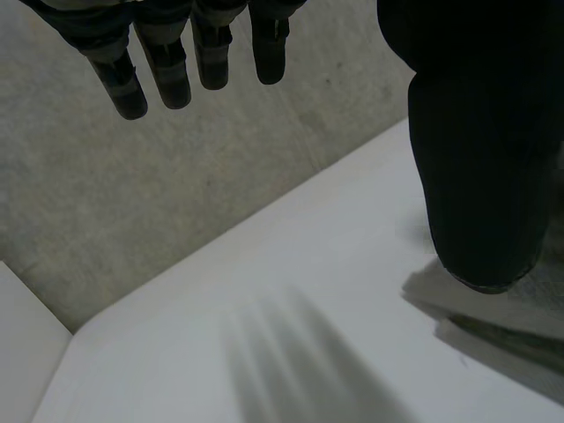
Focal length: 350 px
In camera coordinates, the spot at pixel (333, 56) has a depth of 27.0 inches.
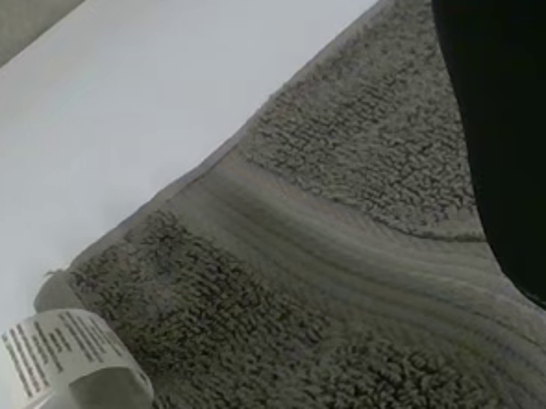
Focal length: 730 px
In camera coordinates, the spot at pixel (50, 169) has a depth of 16.5 inches.
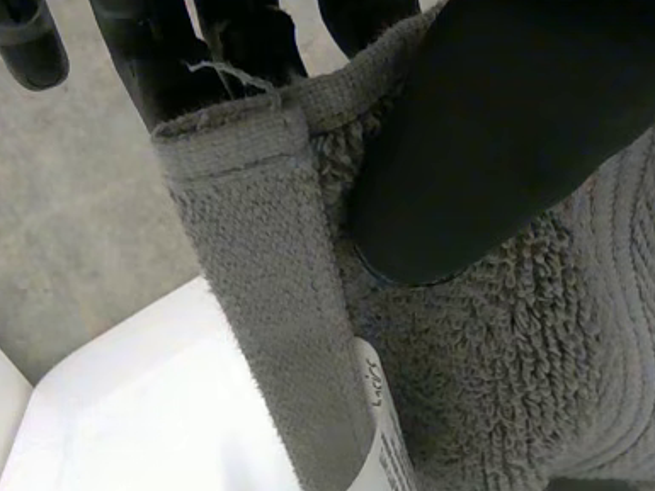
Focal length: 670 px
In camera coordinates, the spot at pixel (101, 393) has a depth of 21.7 inches.
